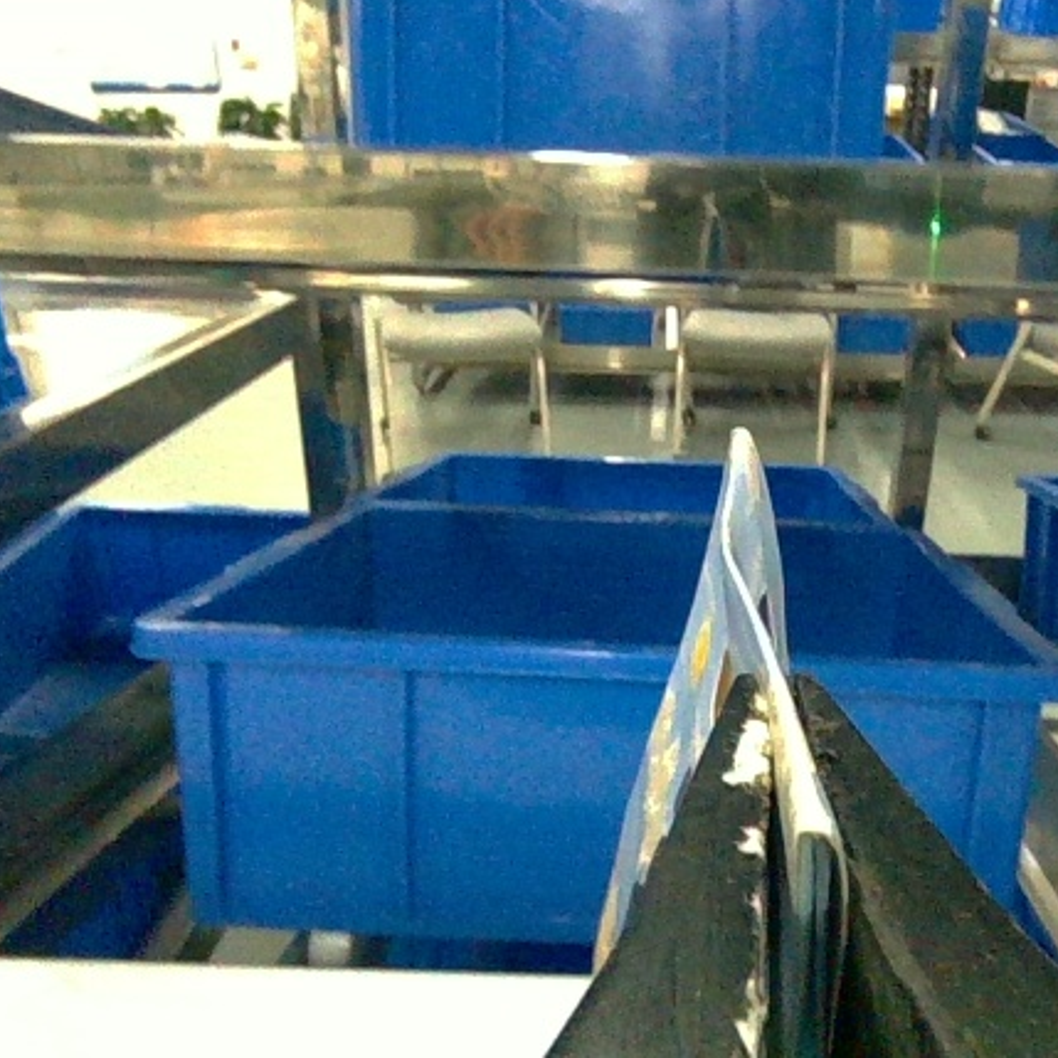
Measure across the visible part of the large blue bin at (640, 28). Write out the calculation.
True size ≈ 32.7 cm
Opposite edges: (351, 21), (888, 34)
Size in the image = √((888 − 351)² + (34 − 21)²) = 537 px
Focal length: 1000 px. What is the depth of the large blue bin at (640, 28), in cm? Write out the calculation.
Distance from the camera = focal length × true size / size in the image = 1000 × 32.7 / 537 = 60.9 cm
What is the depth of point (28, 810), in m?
0.62
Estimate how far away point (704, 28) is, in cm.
59.7
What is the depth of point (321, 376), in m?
1.12
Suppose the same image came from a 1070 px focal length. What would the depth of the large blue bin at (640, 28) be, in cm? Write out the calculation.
Distance from the camera = focal length × true size / size in the image = 1070 × 32.7 / 537 = 65.2 cm
